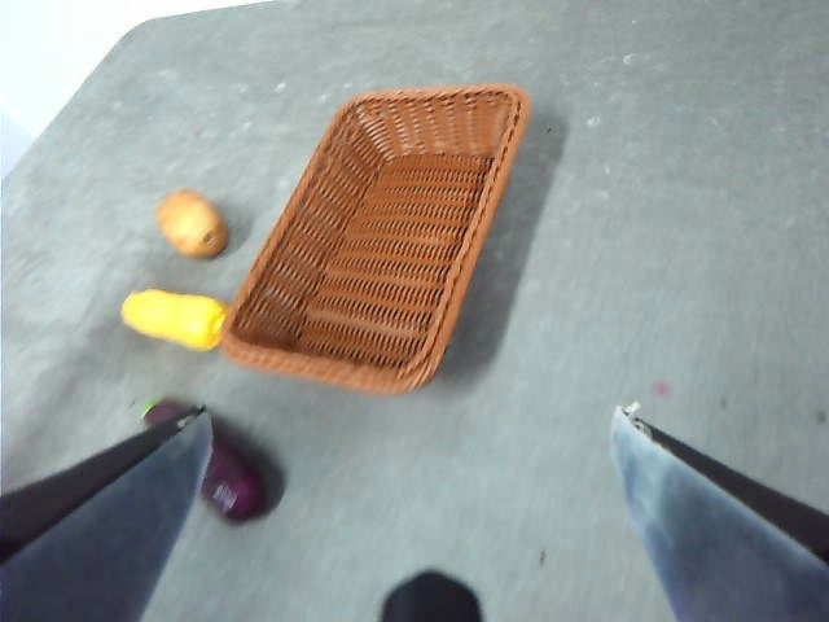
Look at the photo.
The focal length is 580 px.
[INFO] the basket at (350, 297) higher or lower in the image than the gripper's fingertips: Higher.
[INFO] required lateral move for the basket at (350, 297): Left.
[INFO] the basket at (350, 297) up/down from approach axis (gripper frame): Down by 4.0 inches.
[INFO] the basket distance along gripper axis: 14.2 inches.
